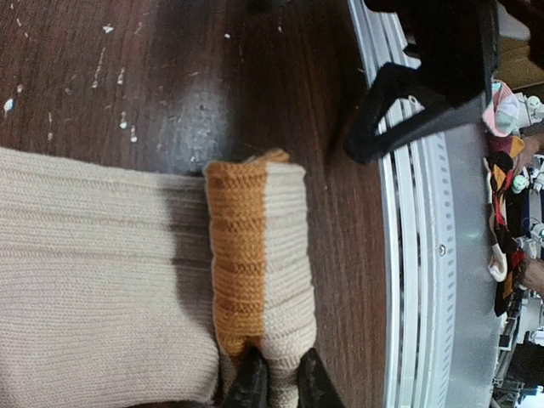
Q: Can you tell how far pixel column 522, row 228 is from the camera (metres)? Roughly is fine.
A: 0.67
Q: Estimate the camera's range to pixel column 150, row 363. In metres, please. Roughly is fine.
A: 0.08
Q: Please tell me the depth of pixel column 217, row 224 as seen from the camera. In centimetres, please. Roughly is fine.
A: 8
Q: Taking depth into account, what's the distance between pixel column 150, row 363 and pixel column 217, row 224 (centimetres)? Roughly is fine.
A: 5
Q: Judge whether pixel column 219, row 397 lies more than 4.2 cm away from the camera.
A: yep
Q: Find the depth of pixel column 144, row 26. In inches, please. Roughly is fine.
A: 3
